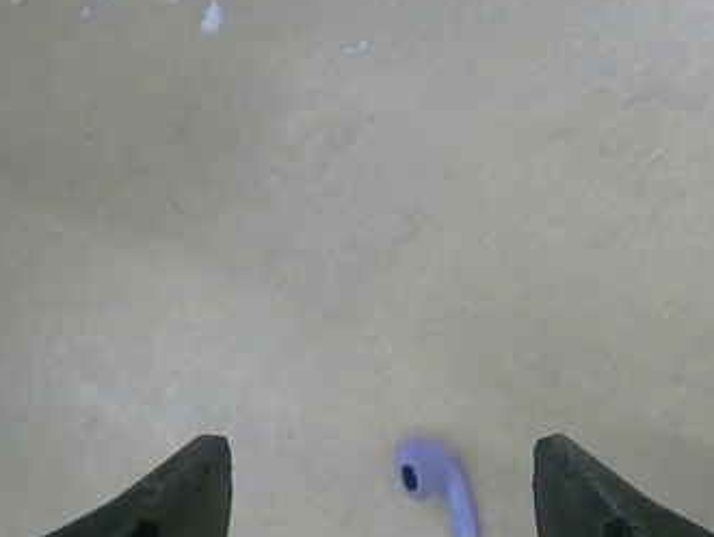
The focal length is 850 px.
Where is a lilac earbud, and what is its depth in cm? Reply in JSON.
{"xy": [429, 470], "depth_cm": 21.3}
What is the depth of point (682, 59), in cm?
19.5
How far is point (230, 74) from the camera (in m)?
0.212
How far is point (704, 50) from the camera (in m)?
0.194
